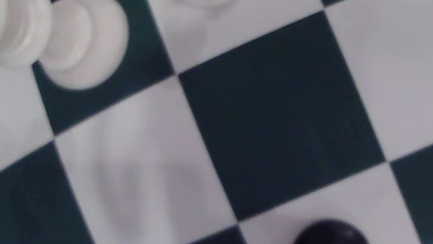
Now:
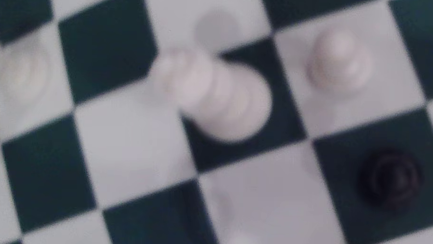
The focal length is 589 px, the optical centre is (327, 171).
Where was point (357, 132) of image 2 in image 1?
[234, 60]
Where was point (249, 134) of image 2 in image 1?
[103, 76]
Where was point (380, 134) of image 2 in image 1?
[264, 60]
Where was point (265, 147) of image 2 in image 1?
[124, 91]
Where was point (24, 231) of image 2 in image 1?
out of view
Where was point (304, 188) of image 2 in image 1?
[174, 141]
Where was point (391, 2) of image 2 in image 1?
out of view
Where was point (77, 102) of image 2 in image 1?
out of view
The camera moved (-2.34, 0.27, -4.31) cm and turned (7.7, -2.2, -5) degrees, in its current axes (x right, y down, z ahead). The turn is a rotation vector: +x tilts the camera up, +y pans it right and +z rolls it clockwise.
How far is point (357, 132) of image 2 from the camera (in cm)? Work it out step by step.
Same point in image 1: (234, 60)
Lens distortion: small
With the camera's turn undone = (234, 60) rotated by (-7.7, 2.2, 5) degrees = (265, 134)
Disparity in x = 265 - 357 = -92 px
Pixels from centre = 265 - 327 = -62 px
Depth = (focal length · move right - pixels from centre · move ahead) / disparity = (589 · (-2.34) - (-62) · (-4.31)) / (-92) = (-1378.26 - 267.22) / (-92) = -1645.48 / (-92) = 17.9 cm
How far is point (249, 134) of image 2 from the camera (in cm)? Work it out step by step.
Same point in image 1: (103, 76)
Lens distortion: too large to triangulate
Depth by eye ≈ 17.6 cm
